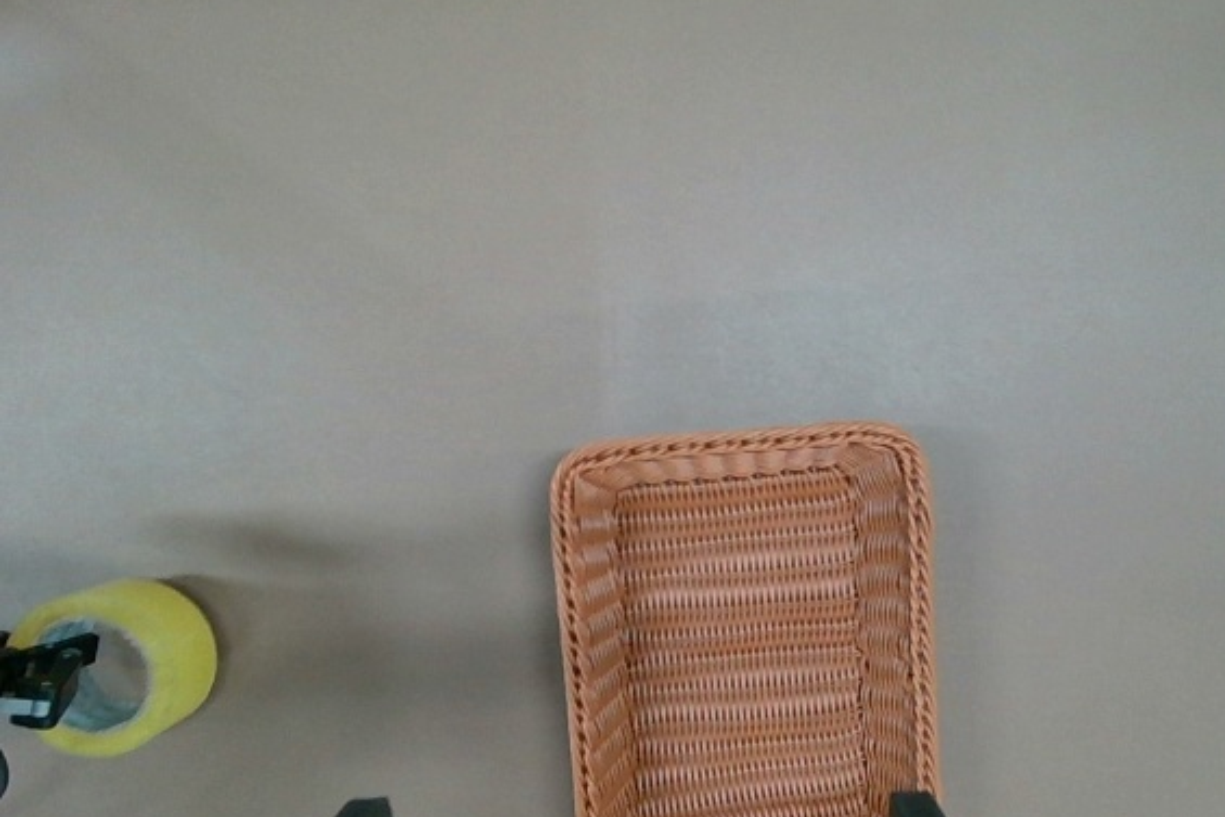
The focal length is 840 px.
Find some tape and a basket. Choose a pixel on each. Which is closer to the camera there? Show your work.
Tape: at (146, 620), depth ≈ 53.7 cm
Basket: at (744, 571), depth ≈ 59.7 cm
Comparison: 53.7 < 59.7
Closer to the camera: tape
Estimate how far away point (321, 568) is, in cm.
59.9
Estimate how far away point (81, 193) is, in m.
0.569
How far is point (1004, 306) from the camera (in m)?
0.588
